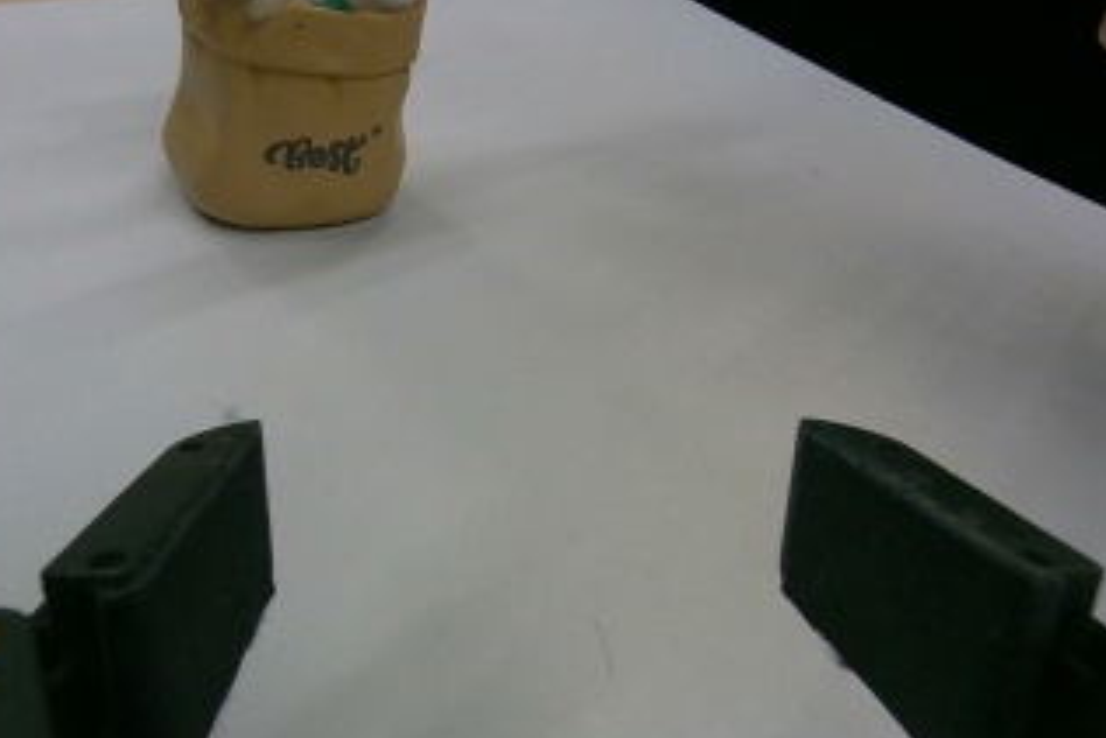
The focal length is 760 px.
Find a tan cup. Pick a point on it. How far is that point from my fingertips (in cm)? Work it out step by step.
Where the fingertips would meet: at (537, 456), depth ≈ 11.2 cm
Tan cup: at (285, 148), depth ≈ 24.0 cm
Ahead = object depth - fingertip depth = 24.0 - 11.2 = 12.8 cm
Right of the fingertips ≈ -6.8 cm
Down from the fingertips ≈ -9.0 cm
Distance = √(ahead² + right² + down²) = √(12.8² + (-6.8)² + (-9.0)²) = 17.1 cm
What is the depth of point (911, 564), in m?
0.079
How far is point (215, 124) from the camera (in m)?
0.237
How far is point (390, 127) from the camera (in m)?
0.257
